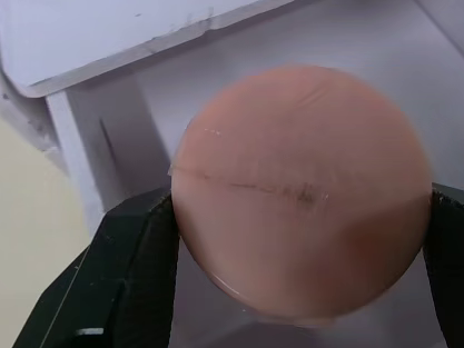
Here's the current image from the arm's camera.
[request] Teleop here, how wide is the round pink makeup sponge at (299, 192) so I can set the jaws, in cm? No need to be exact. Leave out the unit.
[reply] 6
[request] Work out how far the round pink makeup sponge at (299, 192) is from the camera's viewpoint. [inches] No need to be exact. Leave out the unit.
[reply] 4
